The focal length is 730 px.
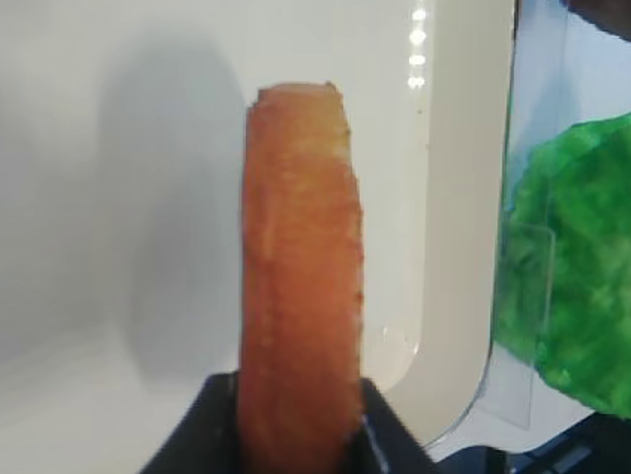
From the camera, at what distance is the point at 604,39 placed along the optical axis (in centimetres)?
29.0

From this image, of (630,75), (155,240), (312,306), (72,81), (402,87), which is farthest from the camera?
(630,75)

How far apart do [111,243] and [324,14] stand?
87 millimetres

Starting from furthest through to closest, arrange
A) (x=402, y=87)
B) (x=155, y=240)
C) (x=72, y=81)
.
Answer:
1. (x=402, y=87)
2. (x=155, y=240)
3. (x=72, y=81)

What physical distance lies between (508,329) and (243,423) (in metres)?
0.206

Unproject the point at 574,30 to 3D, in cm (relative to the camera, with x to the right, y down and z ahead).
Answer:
(9.5, -7.6, 27.7)

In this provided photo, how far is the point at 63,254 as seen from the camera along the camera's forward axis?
17.6 cm

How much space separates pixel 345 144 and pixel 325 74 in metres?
0.112

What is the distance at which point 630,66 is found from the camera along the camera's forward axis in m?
0.307

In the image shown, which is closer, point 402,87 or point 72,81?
point 72,81

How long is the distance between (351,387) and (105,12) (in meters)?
0.117

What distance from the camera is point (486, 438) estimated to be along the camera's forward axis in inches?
12.58

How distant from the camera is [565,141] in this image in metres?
0.274

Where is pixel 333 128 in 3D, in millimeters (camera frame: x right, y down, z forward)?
(3, -16, 107)

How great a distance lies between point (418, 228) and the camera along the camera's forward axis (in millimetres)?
257

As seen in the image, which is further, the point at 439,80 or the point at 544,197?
the point at 544,197

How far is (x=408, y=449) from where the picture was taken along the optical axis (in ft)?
0.306

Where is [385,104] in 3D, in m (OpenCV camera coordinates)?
(0.022, -0.042, 0.232)

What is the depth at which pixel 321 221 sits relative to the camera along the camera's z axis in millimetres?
95

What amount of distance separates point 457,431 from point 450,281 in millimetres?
77

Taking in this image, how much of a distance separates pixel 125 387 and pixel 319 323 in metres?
0.121

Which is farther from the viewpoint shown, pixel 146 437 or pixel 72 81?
pixel 146 437

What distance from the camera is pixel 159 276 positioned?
0.195 meters
